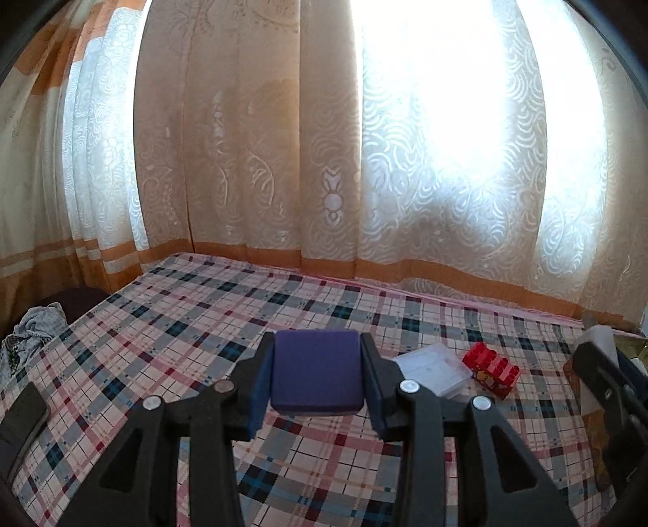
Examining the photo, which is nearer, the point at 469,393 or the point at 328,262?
the point at 469,393

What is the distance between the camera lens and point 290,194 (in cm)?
34.0

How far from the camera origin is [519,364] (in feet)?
0.653

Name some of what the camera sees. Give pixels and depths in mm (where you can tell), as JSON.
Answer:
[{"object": "purple block", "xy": [317, 371], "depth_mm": 97}, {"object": "red toy brick", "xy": [491, 369], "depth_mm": 179}, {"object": "plaid bed cover", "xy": [194, 324], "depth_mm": 260}, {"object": "clear flat case", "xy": [431, 367]}]

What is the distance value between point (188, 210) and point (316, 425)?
411mm

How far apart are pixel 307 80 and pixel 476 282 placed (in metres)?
0.361

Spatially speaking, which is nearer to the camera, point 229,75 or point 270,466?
point 270,466

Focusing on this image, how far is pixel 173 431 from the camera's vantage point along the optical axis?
2.41 inches

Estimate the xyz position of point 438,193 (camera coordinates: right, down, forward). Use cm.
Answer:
(16.9, -11.6, 30.1)

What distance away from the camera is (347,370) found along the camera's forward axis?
9.7cm

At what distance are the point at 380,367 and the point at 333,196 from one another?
263 mm

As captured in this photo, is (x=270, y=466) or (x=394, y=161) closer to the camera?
(x=270, y=466)

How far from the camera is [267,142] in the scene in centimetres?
30.6

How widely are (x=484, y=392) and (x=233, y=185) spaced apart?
42.2 centimetres

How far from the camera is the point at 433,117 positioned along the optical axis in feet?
0.819

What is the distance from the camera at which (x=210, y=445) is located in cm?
5.0

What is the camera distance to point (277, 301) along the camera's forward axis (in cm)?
31.1

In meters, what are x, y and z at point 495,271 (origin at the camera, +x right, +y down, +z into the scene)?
(0.258, -0.009, 0.289)
